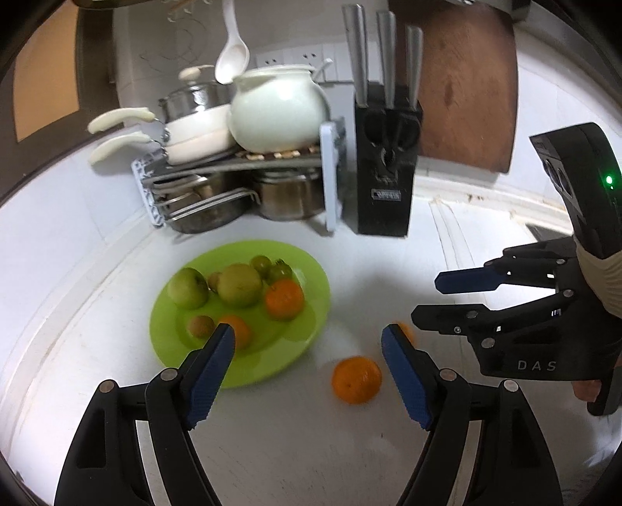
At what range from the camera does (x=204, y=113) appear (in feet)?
1.05

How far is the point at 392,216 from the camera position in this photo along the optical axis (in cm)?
33.6

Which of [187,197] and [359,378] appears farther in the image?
[187,197]

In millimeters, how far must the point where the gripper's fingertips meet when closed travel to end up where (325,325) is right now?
121

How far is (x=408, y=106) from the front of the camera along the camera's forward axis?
0.22 m

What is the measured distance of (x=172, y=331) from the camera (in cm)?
23.3

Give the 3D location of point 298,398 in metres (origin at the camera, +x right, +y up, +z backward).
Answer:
(-0.009, -0.116, -0.185)

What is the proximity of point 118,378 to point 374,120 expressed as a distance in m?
0.43

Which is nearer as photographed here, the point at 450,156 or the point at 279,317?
the point at 279,317

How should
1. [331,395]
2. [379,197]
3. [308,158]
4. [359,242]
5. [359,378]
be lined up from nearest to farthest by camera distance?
[359,378] → [331,395] → [308,158] → [379,197] → [359,242]

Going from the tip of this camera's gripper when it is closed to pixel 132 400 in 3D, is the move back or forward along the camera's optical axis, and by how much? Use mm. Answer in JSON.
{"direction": "back", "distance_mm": 72}

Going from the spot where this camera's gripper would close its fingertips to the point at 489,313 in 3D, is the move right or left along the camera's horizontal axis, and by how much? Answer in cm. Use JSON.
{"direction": "right", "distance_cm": 9.5}

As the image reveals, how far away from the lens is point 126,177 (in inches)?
14.47

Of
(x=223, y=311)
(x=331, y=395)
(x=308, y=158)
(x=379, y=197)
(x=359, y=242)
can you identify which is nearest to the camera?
(x=331, y=395)

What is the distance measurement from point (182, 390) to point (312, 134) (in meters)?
0.32

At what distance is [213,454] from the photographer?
142 millimetres

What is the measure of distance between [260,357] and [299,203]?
0.27m

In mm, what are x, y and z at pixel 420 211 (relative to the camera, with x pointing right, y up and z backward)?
(214, 100, -417)

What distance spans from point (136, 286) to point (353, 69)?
1.431 ft

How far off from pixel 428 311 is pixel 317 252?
22.0 centimetres

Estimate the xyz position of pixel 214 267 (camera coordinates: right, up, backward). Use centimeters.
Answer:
(-13.2, -0.5, -32.0)

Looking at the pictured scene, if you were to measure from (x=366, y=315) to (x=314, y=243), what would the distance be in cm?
15.2

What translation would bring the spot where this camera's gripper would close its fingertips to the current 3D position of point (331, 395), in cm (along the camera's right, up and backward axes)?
(2.0, -7.9, -5.5)

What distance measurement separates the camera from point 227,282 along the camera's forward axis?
24.3 centimetres

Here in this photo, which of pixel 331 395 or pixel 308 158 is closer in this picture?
pixel 331 395

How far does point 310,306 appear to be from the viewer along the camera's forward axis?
24.6 centimetres

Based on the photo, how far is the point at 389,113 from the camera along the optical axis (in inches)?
8.95
